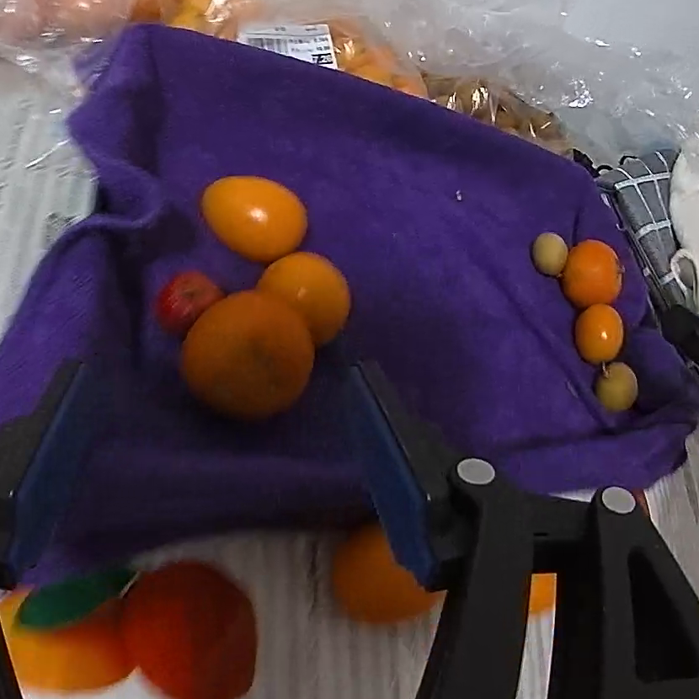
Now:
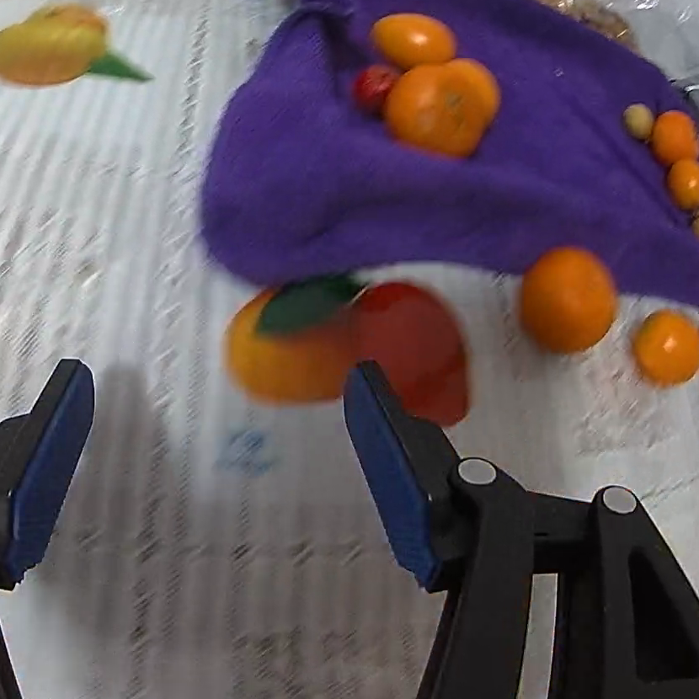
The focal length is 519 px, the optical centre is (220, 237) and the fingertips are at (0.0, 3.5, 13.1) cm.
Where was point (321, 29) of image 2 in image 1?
[103, 246]
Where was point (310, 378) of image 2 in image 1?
[68, 673]
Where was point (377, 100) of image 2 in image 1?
[180, 329]
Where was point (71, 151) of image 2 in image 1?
out of view
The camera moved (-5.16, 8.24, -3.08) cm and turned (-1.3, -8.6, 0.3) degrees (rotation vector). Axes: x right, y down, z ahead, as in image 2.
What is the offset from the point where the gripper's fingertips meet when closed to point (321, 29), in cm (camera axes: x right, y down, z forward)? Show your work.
Match in image 1: (103, 246)
Lens distortion: too large to triangulate
Estimated depth ≈ 18.9 cm
Right of the camera ≈ 4.0 cm
Down from the camera ≈ -8.2 cm
Offset = (right, down, depth) - fingertips = (4.0, -8.2, 18.9) - (0.0, 3.5, 13.1) = (4.0, -11.7, 5.8) cm
Is that point where the fingertips would close? no
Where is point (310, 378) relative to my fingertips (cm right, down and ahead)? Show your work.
Match in image 1: (68, 673)
Lens distortion: too large to triangulate
Estimated depth ≈ 14.3 cm
Right of the camera ≈ 2.6 cm
Down from the camera ≈ 4.0 cm
Offset = (right, down, depth) - fingertips = (2.6, 4.0, 14.3) - (0.0, 3.5, 13.1) = (2.6, 0.5, 1.2) cm
Is that point where the fingertips would close? maybe
